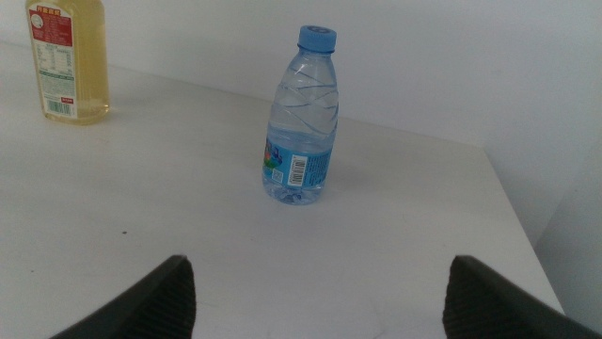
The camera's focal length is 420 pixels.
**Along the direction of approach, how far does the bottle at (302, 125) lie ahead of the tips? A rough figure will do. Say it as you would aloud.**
Twenty-seven centimetres

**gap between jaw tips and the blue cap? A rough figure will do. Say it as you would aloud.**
Twenty-seven centimetres

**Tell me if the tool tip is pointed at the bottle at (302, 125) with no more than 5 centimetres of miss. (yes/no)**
Yes

